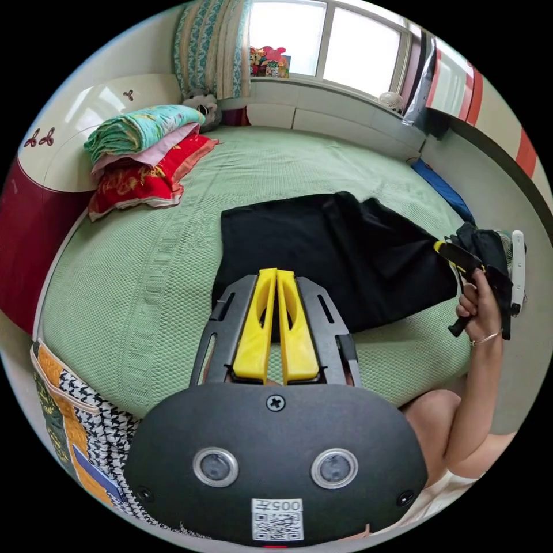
Could you figure out which of the surface at x=312, y=372 and the surface at x=272, y=371 is farther away?

The surface at x=272, y=371.

the camera and the surface at x=244, y=164 more than 20 cm apart? True or false?

True.

What's the z-distance of the surface at x=207, y=164 from the camera?

56.5 cm.

